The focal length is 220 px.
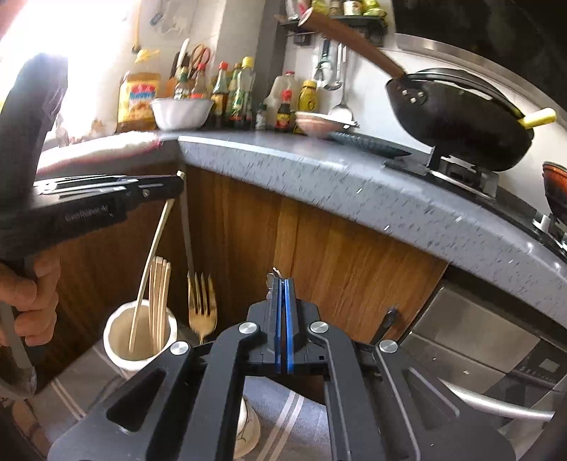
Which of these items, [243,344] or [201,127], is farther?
[201,127]

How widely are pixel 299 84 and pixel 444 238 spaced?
0.817 metres

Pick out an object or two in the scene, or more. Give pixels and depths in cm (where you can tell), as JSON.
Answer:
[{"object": "gold fork", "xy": [202, 309], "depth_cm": 18.2}, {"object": "holder", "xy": [117, 351], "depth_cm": 14.5}, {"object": "grey striped cloth", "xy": [280, 418], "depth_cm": 21.7}, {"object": "black wok", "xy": [461, 117]}, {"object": "oven handle", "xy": [496, 408]}, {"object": "grey countertop", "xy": [319, 170], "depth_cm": 20.3}]

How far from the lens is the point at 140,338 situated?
0.185m

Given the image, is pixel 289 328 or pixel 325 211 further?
pixel 325 211

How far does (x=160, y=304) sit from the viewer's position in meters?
0.184

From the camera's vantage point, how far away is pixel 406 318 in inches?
8.57

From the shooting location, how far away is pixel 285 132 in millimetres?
708

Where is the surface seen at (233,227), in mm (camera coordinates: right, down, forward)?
(-80, -9, 362)

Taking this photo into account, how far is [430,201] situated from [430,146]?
11.62 inches

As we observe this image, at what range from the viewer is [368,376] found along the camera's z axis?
62 mm

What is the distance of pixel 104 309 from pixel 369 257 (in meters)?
0.524

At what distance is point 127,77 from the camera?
0.459 metres

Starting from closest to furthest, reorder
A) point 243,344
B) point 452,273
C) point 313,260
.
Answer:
point 243,344 → point 452,273 → point 313,260

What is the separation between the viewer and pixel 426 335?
0.205 meters

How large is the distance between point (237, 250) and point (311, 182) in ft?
0.701

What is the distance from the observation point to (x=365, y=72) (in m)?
0.575

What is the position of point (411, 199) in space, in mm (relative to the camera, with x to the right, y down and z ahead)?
(109, -27, 158)
